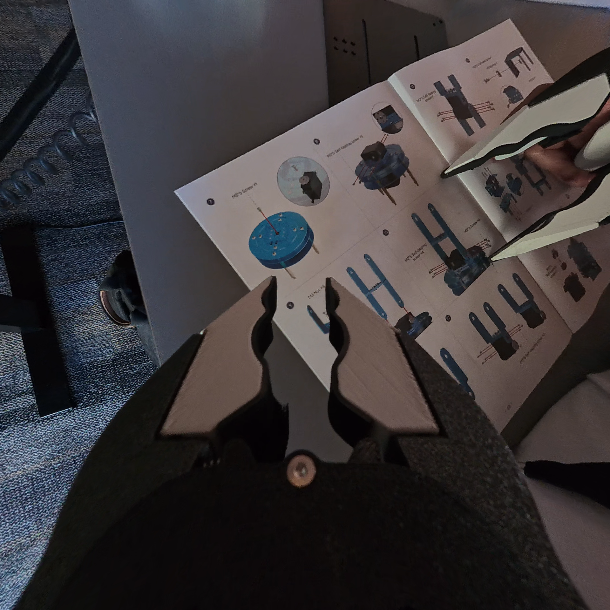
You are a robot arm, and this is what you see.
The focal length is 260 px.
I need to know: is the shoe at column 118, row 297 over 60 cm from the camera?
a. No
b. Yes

a. No

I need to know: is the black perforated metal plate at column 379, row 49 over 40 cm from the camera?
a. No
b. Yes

a. No

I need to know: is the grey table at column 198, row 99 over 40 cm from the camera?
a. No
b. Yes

a. No

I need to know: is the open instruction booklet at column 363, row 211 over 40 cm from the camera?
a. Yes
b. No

b. No

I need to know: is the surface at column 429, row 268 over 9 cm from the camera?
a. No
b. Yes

b. Yes

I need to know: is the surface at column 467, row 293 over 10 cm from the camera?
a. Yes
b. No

a. Yes

